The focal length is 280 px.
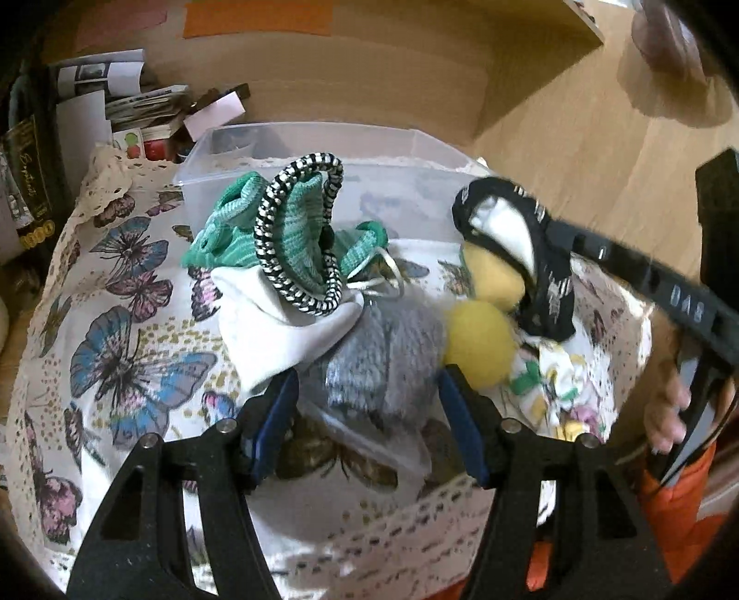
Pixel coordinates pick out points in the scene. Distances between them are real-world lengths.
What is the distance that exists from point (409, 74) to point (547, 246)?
1.293ft

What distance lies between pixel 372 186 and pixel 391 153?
19.6 cm

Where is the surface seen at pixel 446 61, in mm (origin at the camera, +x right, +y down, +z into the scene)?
(133, -407, 348)

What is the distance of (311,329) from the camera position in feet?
0.333

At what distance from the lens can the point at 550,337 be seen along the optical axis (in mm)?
165

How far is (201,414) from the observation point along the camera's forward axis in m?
0.106

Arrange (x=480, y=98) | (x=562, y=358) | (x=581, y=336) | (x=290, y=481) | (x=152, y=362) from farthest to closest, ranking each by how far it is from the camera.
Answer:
(x=480, y=98) → (x=581, y=336) → (x=562, y=358) → (x=152, y=362) → (x=290, y=481)

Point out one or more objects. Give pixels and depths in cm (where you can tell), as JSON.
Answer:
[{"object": "black-and-white striped band", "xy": [276, 273]}, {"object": "white cloth", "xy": [276, 337], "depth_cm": 9.8}, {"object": "butterfly cloth", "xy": [129, 360], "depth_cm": 10.8}]

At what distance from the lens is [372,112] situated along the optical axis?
1.277ft

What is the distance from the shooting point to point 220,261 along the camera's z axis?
0.334 feet

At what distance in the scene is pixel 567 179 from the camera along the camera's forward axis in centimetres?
33.1

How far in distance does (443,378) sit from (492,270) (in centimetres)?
10.6

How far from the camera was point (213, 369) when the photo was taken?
0.411 ft

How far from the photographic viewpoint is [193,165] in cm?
15.7

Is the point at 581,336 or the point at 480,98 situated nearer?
the point at 581,336

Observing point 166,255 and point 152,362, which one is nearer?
point 152,362

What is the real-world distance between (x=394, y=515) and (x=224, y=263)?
0.408 feet

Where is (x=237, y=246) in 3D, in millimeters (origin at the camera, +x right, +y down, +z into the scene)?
(-50, -20, 98)
